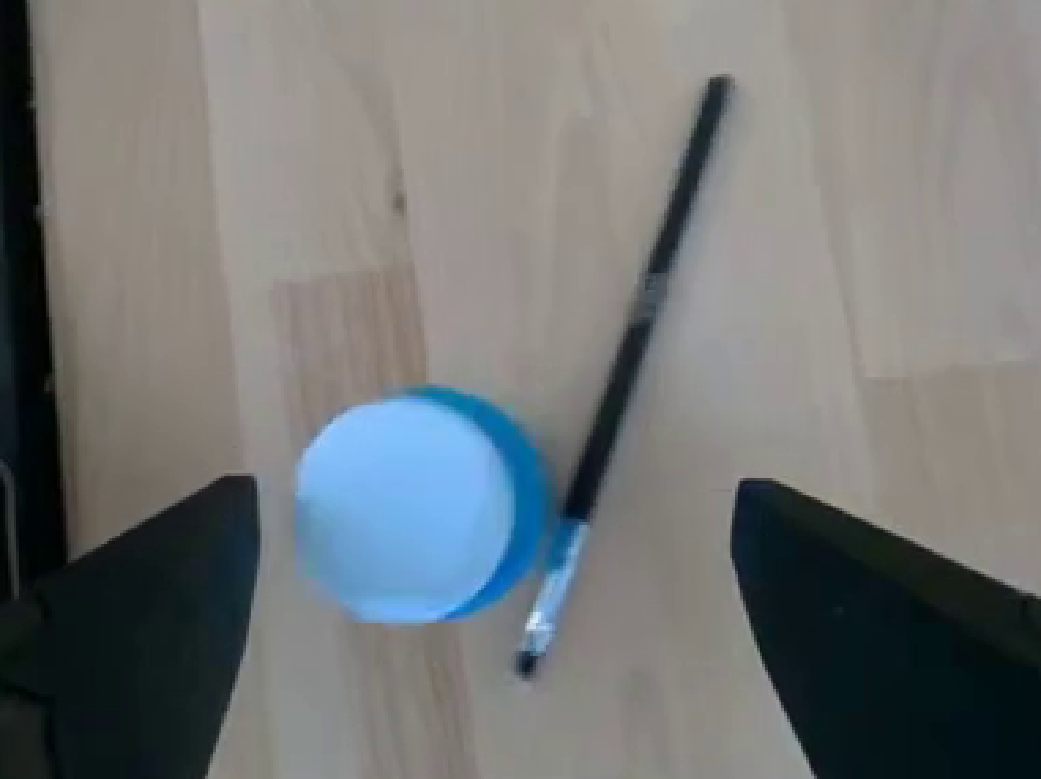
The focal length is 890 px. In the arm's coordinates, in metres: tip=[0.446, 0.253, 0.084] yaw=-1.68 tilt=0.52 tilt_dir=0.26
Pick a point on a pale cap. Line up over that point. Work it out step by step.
Pale cap: at (424, 507)
Where the gripper would land: (507, 516)
Error right in the image: about -0.009 m
Error up in the image: about 0.001 m
Image right, in the arm's axes = (cos(yaw), sin(yaw)) = (cos(-1.68), sin(-1.68)) = (-0.109, -0.994)
Image up, in the arm's axes = (-sin(yaw), cos(yaw)) = (0.994, -0.109)
Move = error right * image right + error up * image up = -0.009 * (-0.109, -0.994) + 0.001 * (0.994, -0.109) = (0.002, 0.009) m
Goal = tip + move = (0.446, 0.253) + (0.002, 0.009) = (0.448, 0.262) m
Distance to move = sqrt(0.002^2 + 0.009^2) = 0.009 m
Lined up to begin with (within 0.02 m)? 0.009 < 0.02, so yes
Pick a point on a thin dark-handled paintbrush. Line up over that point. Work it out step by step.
Thin dark-handled paintbrush: at (627, 373)
Where the gripper would land: (507, 516)
Error right in the image: about 0.017 m
Error up in the image: about 0.028 m
Image right, in the arm's axes = (cos(yaw), sin(yaw)) = (cos(-1.68), sin(-1.68)) = (-0.109, -0.994)
Image up, in the arm's axes = (-sin(yaw), cos(yaw)) = (0.994, -0.109)
Move = error right * image right + error up * image up = 0.017 * (-0.109, -0.994) + 0.028 * (0.994, -0.109) = (0.026, -0.020) m
Goal = tip + move = (0.446, 0.253) + (0.026, -0.020) = (0.472, 0.233) m
Distance to move = sqrt(0.026^2 + (-0.020)^2) = 0.033 m
Lined up to begin with (within 0.02 m)? 0.033 >= 0.02, so no
